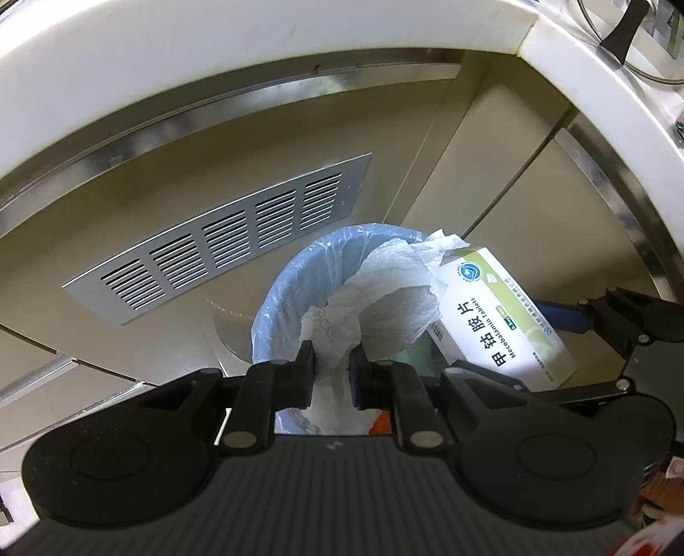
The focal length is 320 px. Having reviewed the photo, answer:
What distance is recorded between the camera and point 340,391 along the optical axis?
0.14 meters

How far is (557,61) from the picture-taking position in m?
0.13

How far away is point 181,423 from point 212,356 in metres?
0.36

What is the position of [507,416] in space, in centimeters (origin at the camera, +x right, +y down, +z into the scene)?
(4.2, 3.5, 6.3)

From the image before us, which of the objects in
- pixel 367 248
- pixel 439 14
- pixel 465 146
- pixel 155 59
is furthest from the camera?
pixel 367 248

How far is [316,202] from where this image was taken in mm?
237

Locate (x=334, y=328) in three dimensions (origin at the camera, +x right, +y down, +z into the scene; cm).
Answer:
(0.0, 2.6, 14.5)

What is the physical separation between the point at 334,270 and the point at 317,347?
187 mm

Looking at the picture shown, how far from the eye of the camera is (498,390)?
0.08 m

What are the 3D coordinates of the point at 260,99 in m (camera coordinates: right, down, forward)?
(-0.033, -0.079, 0.129)

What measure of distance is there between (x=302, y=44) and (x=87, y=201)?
11.6cm

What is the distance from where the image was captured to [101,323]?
195 millimetres

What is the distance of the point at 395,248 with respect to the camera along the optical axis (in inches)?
6.74

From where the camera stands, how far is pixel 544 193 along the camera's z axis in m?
0.21

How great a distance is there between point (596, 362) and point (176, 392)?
308 mm

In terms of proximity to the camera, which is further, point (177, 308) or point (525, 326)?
point (177, 308)

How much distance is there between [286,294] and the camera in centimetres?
28.0

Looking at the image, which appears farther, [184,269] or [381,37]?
[184,269]

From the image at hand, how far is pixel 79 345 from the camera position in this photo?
19.5 centimetres

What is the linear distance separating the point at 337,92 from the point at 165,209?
0.11 m

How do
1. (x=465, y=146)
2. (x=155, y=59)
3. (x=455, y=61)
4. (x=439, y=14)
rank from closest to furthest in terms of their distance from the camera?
(x=155, y=59) → (x=439, y=14) → (x=455, y=61) → (x=465, y=146)

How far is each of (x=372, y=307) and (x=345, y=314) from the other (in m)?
0.01

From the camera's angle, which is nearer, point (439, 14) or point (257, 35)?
point (257, 35)
